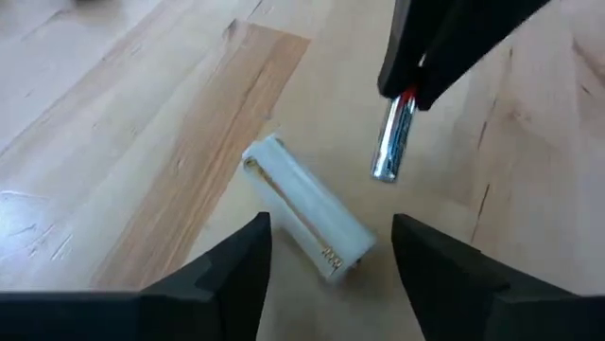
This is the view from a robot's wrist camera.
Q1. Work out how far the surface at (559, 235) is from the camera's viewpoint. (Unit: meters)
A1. Around 0.116 m

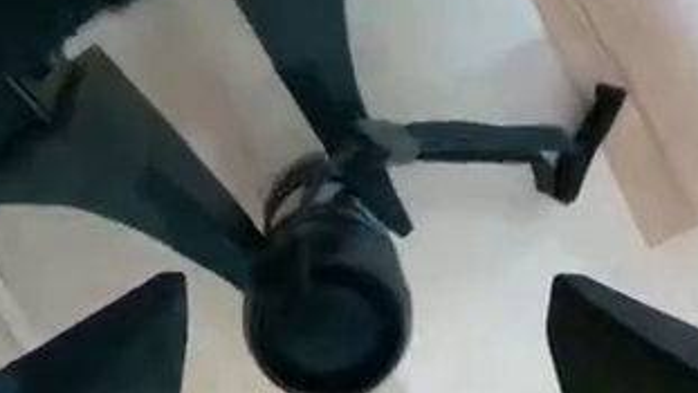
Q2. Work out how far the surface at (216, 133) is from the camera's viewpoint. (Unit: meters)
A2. Around 0.219 m

